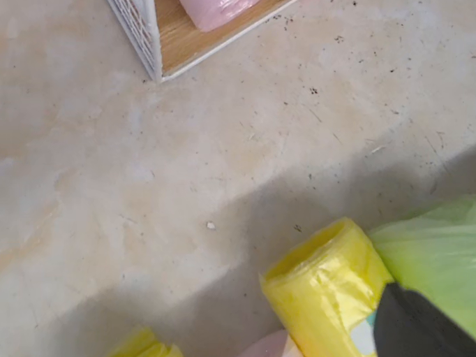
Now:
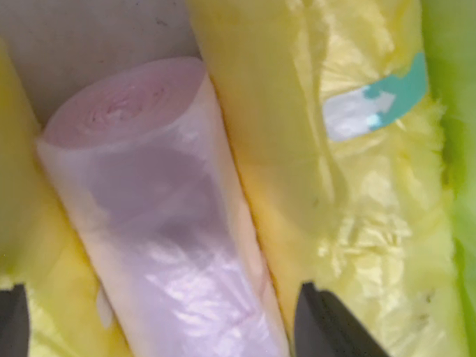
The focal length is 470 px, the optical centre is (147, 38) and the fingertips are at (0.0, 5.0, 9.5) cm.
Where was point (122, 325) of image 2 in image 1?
out of view
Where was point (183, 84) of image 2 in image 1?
[277, 346]
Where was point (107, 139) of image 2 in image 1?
out of view
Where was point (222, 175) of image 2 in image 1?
out of view
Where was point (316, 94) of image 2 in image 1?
[344, 329]
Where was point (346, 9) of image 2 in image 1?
[338, 279]
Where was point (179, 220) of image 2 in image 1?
out of view
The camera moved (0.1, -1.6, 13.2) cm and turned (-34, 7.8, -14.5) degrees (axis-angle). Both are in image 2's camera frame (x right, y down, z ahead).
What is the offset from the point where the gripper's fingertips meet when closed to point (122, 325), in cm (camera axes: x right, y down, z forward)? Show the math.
Match in image 1: out of view, so can't triangulate
Depth by eye: about 12.4 cm
Right of the camera: about -0.7 cm
Down from the camera: about 7.0 cm
From the fingertips = (right, down, depth) - fingertips = (-0.7, 7.0, 12.4) - (0.0, 5.0, 9.5) = (-0.7, 2.0, 2.9) cm
Between the fingers? no
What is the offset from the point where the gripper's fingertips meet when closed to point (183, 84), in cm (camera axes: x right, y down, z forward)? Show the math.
Match in image 1: (277, 346)
Lens distortion: small, but non-square pixels can throw off triangulation
Depth by eye: about 11.5 cm
Right of the camera = (x - centre x) * depth / focal length = (183 - 147) * 11.5 / 470 = 0.9 cm
Down from the camera = (y - centre y) * depth / focal length = (84 - 38) * 11.5 / 470 = 1.1 cm
From the fingertips = (right, down, depth) - fingertips = (0.9, 1.1, 11.5) - (0.0, 5.0, 9.5) = (0.9, -3.9, 2.0) cm
Between the fingers? no
